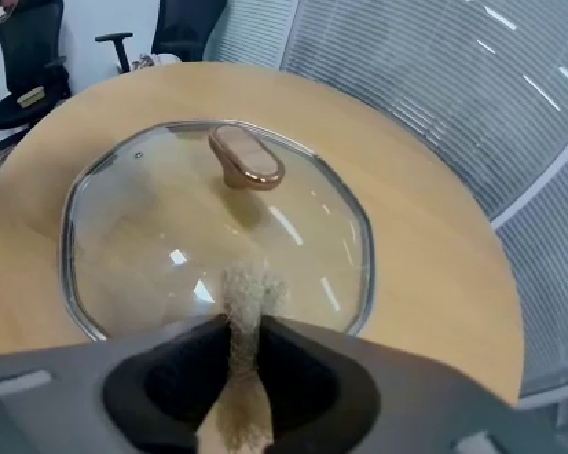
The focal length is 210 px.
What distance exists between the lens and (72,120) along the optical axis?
189 mm

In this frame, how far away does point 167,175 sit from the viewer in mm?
190

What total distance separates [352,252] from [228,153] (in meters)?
0.155

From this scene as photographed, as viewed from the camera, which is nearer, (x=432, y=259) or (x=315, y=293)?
(x=315, y=293)

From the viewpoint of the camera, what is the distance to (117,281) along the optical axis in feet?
0.392

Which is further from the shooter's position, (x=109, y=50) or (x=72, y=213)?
(x=109, y=50)

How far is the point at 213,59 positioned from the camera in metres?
1.074

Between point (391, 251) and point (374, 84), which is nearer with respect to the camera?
point (391, 251)

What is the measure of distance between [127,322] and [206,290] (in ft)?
0.197

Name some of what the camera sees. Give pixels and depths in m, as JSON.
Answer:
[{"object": "bronze knob", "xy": [246, 157], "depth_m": 0.133}]

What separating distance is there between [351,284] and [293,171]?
0.495 ft

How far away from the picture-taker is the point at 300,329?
0.297 ft

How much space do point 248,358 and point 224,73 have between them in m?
0.596

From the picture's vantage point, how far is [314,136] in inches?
13.70

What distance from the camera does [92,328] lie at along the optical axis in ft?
0.304

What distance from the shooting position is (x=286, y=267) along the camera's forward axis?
17.8 centimetres

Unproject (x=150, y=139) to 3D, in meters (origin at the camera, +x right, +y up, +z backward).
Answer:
(-0.164, 0.109, -0.212)

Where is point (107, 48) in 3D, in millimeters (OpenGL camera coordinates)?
(-1273, 1354, -893)
